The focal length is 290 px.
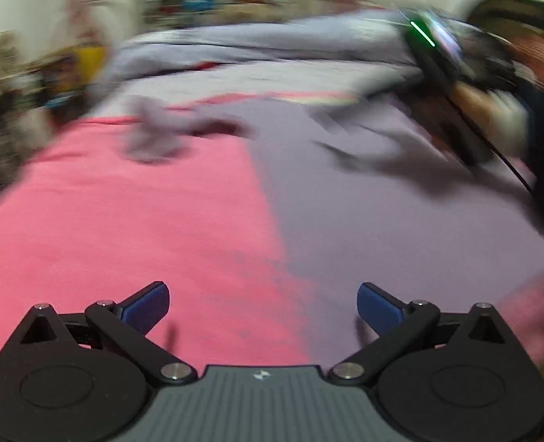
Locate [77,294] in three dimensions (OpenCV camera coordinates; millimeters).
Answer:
(-145, 55, 180)

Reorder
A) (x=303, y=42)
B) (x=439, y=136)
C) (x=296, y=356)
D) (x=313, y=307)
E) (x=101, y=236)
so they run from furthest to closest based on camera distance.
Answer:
1. (x=303, y=42)
2. (x=439, y=136)
3. (x=101, y=236)
4. (x=313, y=307)
5. (x=296, y=356)

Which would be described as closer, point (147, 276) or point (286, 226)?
point (147, 276)

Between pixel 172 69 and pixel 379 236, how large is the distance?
1.019 m

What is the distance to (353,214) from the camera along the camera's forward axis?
0.814 ft

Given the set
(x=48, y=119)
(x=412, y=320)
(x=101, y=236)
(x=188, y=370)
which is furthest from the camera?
(x=48, y=119)

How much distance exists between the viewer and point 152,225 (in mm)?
246

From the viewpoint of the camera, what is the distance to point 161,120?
35.6 centimetres

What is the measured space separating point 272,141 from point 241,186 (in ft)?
0.355

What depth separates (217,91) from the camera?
679 mm

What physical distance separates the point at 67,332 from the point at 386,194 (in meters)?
0.272

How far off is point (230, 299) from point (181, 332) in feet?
0.127

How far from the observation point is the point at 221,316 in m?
0.174

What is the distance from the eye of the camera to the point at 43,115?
4.000 feet

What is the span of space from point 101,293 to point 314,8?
2.602 meters

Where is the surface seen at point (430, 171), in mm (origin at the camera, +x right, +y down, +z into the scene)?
(186, -57, 306)

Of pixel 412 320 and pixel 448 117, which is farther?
pixel 448 117

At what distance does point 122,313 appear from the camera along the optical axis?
0.092 metres

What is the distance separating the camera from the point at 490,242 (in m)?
0.208

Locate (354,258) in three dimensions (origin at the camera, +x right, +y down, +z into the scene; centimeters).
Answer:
(6.0, 2.7, 20.6)

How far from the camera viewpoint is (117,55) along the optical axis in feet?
2.989

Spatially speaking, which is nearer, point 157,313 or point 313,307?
point 157,313

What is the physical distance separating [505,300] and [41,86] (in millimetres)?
2036
